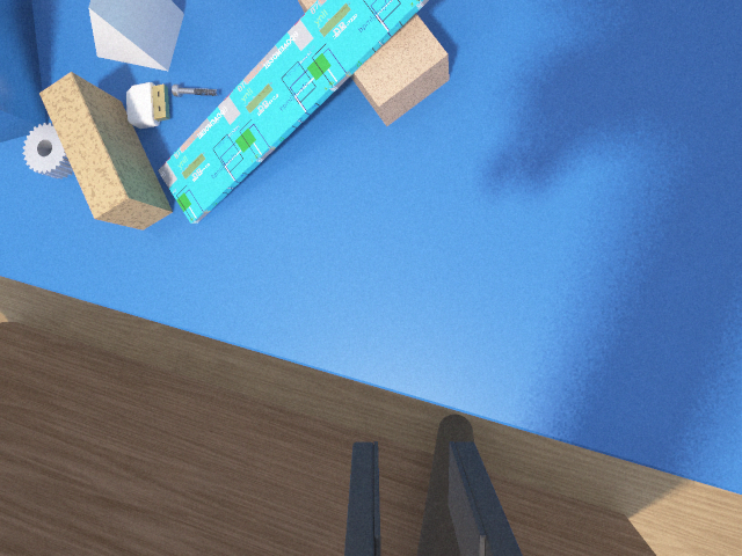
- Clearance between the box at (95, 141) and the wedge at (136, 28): 0.032 meters
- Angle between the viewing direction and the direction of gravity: 11 deg
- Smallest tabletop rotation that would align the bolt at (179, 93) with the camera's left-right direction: 8 deg
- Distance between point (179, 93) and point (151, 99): 0.022 meters
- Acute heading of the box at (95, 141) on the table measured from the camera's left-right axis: 62 deg
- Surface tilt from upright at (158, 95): 85 deg
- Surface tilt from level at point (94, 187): 0 deg
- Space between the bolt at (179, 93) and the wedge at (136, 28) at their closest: 0.017 meters
